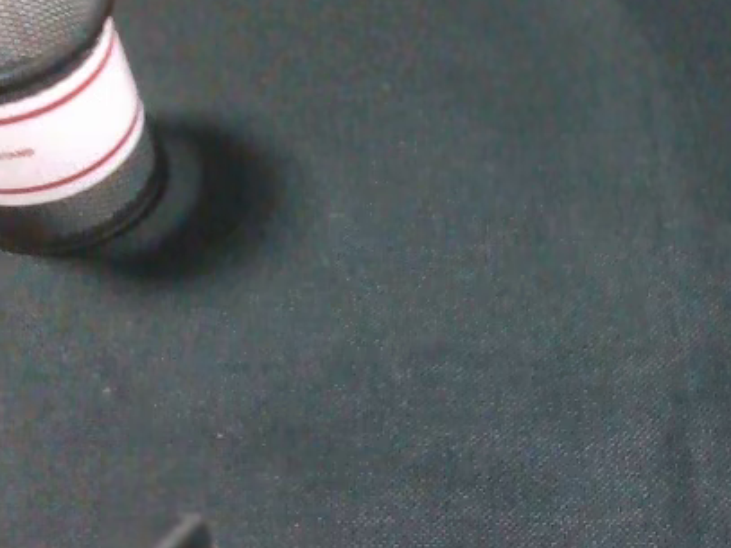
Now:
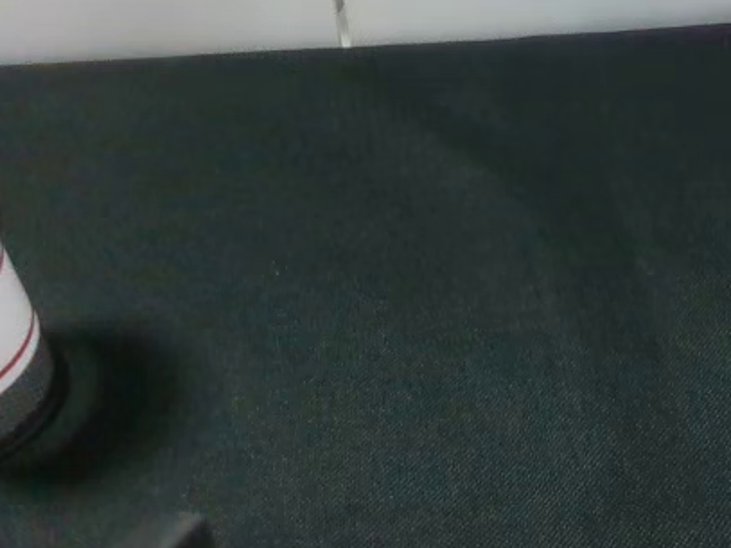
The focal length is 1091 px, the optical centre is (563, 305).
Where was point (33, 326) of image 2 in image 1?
[137, 113]
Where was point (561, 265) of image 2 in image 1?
[682, 118]
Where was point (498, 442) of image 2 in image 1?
[596, 300]
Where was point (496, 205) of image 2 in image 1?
[621, 43]
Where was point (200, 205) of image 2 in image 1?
[312, 1]
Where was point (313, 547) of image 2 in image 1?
[401, 380]
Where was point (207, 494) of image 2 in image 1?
[300, 311]
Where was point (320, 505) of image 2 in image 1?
[411, 339]
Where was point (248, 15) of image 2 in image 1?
out of view
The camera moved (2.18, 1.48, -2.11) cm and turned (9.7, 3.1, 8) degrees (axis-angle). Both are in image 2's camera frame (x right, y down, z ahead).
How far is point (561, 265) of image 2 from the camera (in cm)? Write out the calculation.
In image 1: (682, 118)
Lens distortion: small
With the camera's turn undone = (682, 118) rotated by (-9.7, -3.1, -8) degrees = (607, 294)
Shift in x = 607 - 561 = 46 px
Pixels from centre = 607 - 563 = 44 px
Depth = (focal length * move right - pixels from centre * move ahead) / shift = (1091 * 2.18 - 44 * (-2.11)) / 46 = (2378.38 - (-92.84)) / 46 = 2471.22 / 46 = 53.7 cm
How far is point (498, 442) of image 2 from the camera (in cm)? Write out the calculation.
In image 1: (596, 300)
Lens distortion: small
With the camera's turn undone = (596, 300) rotated by (-9.7, -3.1, -8) degrees = (549, 485)
Shift in x = 549 - 498 = 51 px
Pixels from centre = 549 - 563 = -14 px
Depth = (focal length * move right - pixels from centre * move ahead) / shift = (1091 * 2.18 - (-14) * (-2.11)) / 51 = (2378.38 - 29.54) / 51 = 2348.84 / 51 = 46.1 cm
